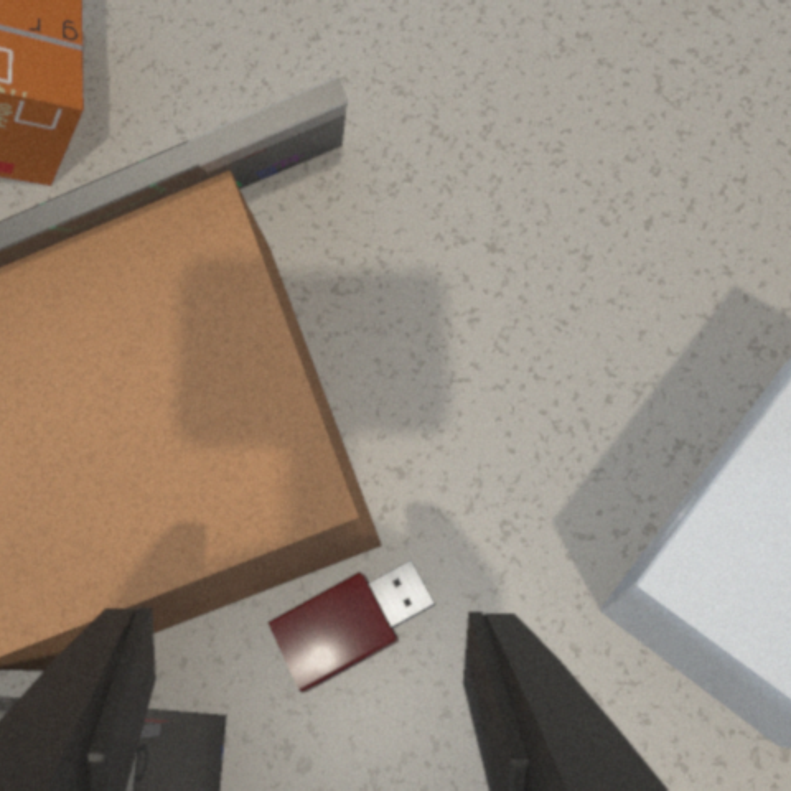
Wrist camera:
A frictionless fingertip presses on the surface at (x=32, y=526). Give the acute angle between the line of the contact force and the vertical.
0°
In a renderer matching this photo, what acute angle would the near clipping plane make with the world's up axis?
71°
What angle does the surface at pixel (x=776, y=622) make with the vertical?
90°
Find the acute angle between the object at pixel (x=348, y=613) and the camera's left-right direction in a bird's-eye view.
29°
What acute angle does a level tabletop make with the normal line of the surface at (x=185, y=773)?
0°
